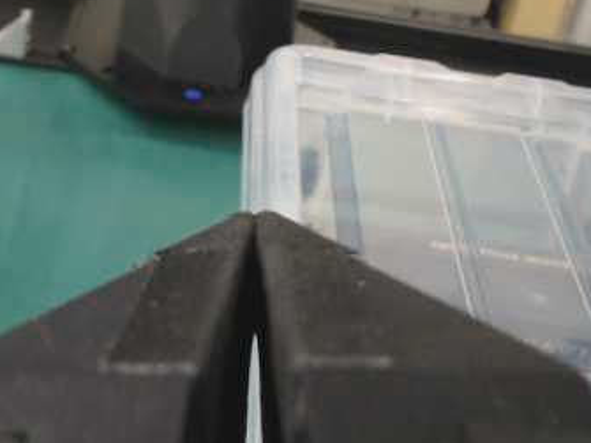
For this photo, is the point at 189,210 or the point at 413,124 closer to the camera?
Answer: point at 413,124
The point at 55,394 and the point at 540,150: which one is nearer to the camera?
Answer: point at 55,394
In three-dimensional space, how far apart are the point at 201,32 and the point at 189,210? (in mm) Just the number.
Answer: 131
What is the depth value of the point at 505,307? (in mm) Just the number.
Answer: 493
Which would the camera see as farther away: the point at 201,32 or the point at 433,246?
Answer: point at 201,32
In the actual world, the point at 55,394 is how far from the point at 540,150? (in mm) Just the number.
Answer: 479
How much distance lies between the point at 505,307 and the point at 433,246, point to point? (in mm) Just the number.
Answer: 50
